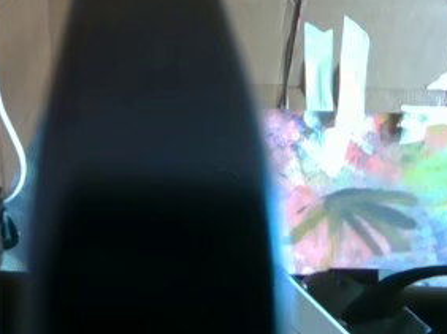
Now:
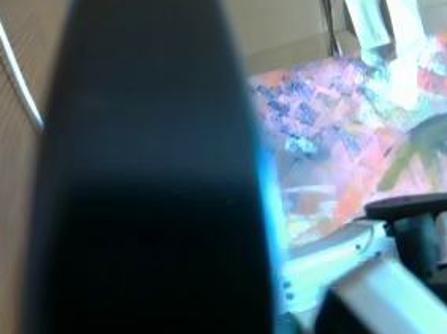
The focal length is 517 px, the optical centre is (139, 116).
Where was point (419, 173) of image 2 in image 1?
[322, 236]
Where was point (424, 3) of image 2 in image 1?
[371, 84]
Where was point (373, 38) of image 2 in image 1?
[319, 103]
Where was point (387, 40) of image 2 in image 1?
[330, 108]
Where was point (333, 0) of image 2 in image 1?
[295, 57]
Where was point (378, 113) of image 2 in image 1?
[303, 172]
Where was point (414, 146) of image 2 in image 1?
[325, 211]
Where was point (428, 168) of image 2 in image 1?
[332, 234]
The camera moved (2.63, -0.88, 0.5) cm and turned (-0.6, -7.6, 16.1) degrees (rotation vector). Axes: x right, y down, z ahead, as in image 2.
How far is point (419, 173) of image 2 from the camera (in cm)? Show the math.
In image 1: (322, 236)
Lens distortion: small
Without the rotation = (322, 236) rotated by (0.6, 7.6, -16.1) degrees = (430, 169)
Parallax in x = 430 - 419 = 11 px
Pixels from centre = 430 - 139 = 291 px
Depth = (focal length * move right - pixels from centre * move ahead) / parallax = (517 * 2.63 - 291 * 0.5) / 11 = (1359.71 - 145.5) / 11 = 1214.21 / 11 = 110.4 cm
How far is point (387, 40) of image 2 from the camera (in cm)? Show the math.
In image 1: (330, 108)
Lens distortion: small
Without the rotation = (330, 108) rotated by (0.6, 7.6, -16.1) degrees = (400, 36)
Parallax in x = 400 - 387 = 13 px
Pixels from centre = 400 - 139 = 261 px
Depth = (focal length * move right - pixels from centre * move ahead) / parallax = (517 * 2.63 - 261 * 0.5) / 13 = (1359.71 - 130.5) / 13 = 1229.21 / 13 = 94.6 cm
